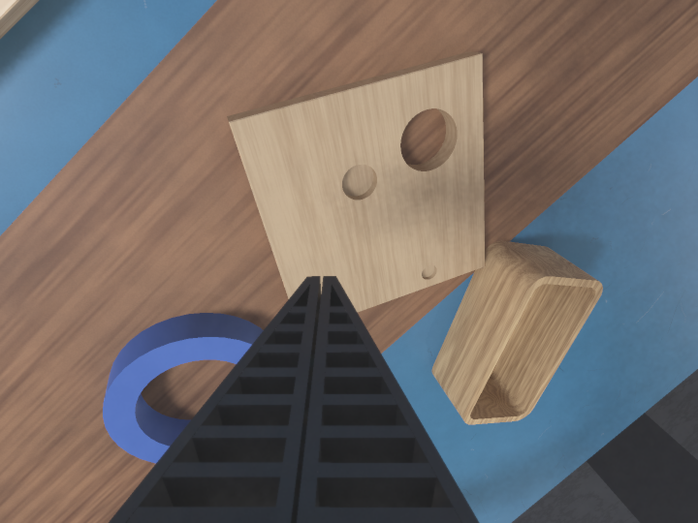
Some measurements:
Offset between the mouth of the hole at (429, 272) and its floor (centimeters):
0.3 cm
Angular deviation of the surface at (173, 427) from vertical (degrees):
0 degrees
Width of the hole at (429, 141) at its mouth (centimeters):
3.5 cm
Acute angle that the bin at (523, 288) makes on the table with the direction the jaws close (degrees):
74 degrees
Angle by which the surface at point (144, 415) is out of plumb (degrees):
0 degrees
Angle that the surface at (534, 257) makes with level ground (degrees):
90 degrees
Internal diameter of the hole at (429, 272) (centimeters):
1.1 cm
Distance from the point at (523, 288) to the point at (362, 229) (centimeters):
11.2 cm
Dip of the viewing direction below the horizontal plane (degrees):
55 degrees
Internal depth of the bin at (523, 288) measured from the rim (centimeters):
4.5 cm
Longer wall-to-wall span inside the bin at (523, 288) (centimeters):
12.1 cm
